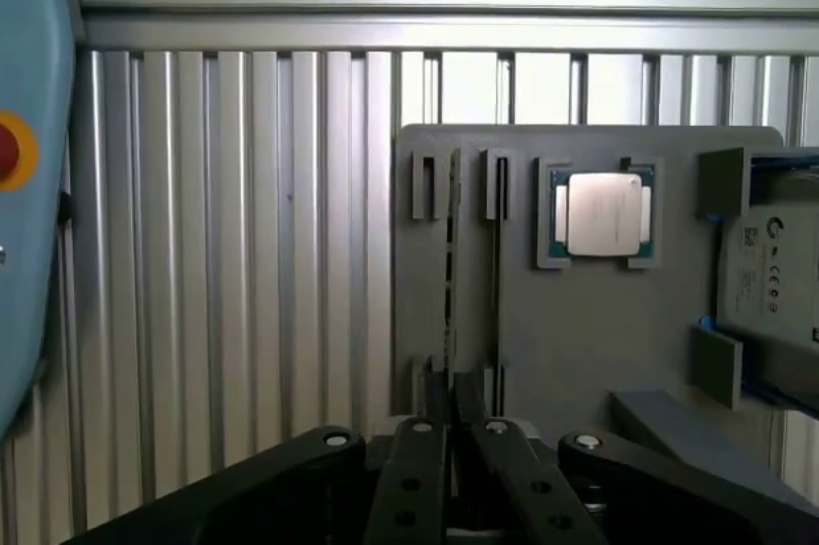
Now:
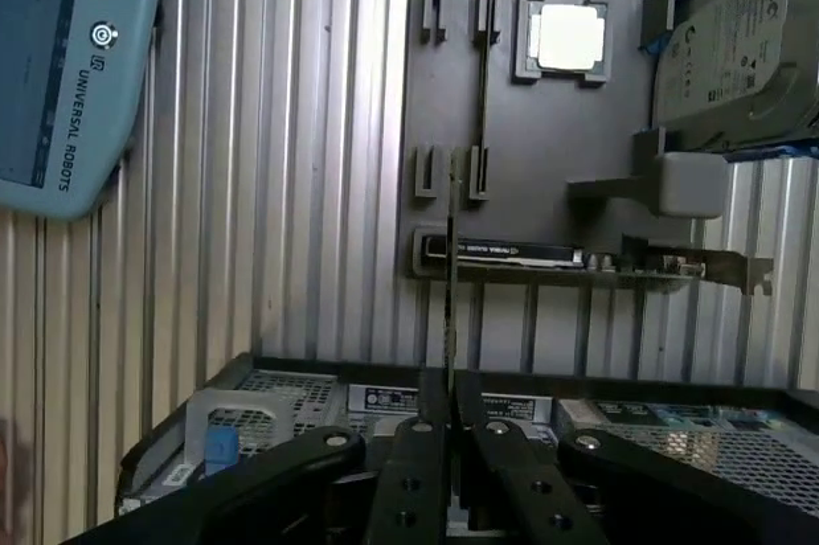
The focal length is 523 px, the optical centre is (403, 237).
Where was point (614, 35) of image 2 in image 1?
[663, 204]
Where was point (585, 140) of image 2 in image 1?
[628, 336]
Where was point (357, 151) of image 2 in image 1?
[336, 359]
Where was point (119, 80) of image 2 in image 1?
[12, 310]
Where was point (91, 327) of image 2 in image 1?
out of view
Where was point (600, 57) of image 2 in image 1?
[646, 236]
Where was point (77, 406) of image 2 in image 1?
out of view
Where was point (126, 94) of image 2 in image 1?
[23, 327]
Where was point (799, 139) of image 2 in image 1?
out of view
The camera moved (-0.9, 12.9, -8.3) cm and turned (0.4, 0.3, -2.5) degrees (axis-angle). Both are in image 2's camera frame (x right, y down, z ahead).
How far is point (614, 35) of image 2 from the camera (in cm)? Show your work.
Same point in image 1: (663, 204)
Lens distortion: small
Corrected for the turn = (663, 204) rotated by (-0.4, -0.3, 2.5) degrees = (661, 219)
Parallax in y = 219 - 35 = 184 px
Pixels from centre = 219 - 237 = -18 px
Depth = (focal length * move down - pixels from centre * move ahead) / parallax = (523 * 12.9 - (-18) * (-8.3)) / 184 = (6746.7 - 149.4) / 184 = 6597.3 / 184 = 35.9 cm
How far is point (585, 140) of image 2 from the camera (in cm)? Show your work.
Same point in image 1: (628, 336)
Lens distortion: small
Corrected for the turn = (628, 336) rotated by (-0.4, -0.3, 2.5) degrees = (620, 349)
Parallax in y = 349 - 140 = 209 px
Pixels from centre = 349 - 237 = 112 px
Depth = (focal length * move down - pixels from centre * move ahead) / parallax = (523 * 12.9 - 112 * (-8.3)) / 209 = (6746.7 - (-929.6)) / 209 = 7676.3 / 209 = 36.7 cm
